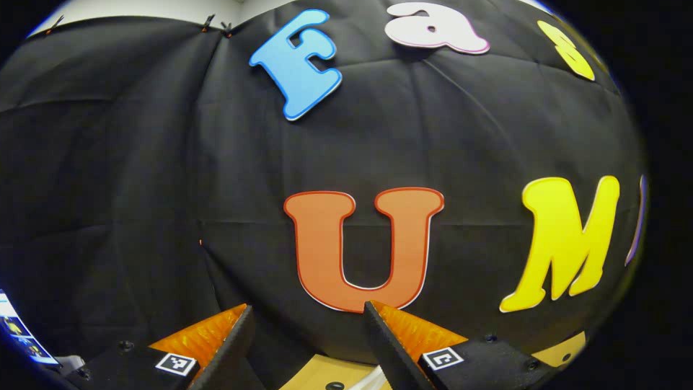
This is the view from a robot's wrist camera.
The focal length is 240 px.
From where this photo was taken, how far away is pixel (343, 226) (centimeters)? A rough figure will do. 43 cm
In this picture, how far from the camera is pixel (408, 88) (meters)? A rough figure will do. 0.40 m
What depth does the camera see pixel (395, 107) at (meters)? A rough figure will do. 0.41 m
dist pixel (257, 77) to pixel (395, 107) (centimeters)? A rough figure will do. 41 cm
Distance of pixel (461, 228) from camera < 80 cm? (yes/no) yes
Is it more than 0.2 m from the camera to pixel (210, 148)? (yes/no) yes
